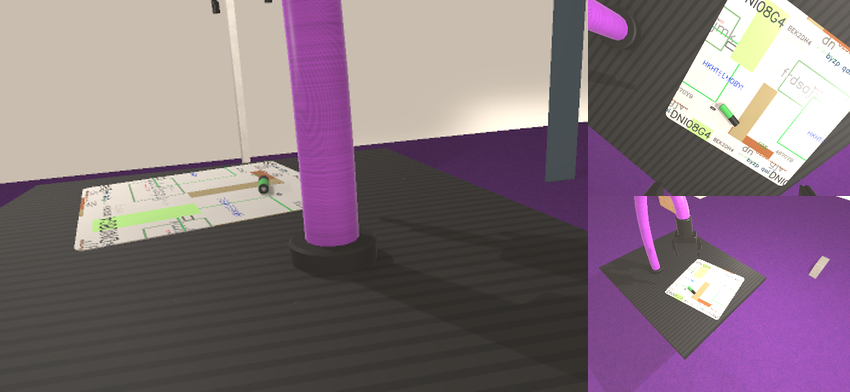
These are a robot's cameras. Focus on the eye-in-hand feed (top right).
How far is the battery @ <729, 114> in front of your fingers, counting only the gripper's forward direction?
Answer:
about 10.5 inches
